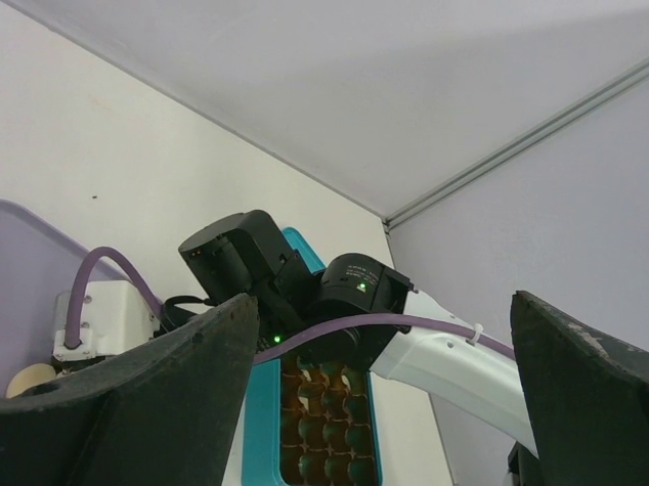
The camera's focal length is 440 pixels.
Question: Tell the distance of the fingers tips to the lilac tray seen at (6,281). Answer in meters. Use a full sentence.
Answer: Distance from the claw tips to the lilac tray seen at (6,281) is estimated at 0.418m.

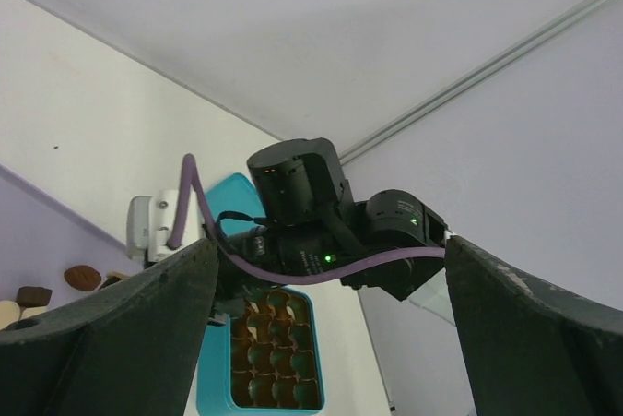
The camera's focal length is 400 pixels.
Question: Tell the distance of the fingers tips to the lilac tray seen at (15,238). Answer in meters. Use a full sentence.
Answer: Distance from the claw tips to the lilac tray seen at (15,238) is estimated at 0.417m.

